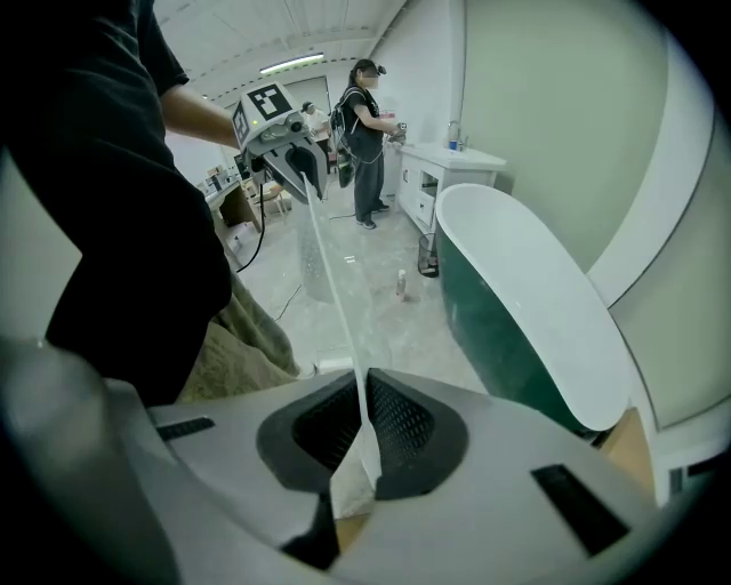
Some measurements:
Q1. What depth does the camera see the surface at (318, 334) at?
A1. 1.078 m

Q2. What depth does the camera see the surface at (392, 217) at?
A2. 1.884 m

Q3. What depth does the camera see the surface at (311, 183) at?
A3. 0.240 m

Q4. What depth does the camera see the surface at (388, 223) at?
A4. 1.810 m

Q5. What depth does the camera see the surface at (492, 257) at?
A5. 0.887 m

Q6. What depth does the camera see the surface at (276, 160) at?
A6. 0.199 m

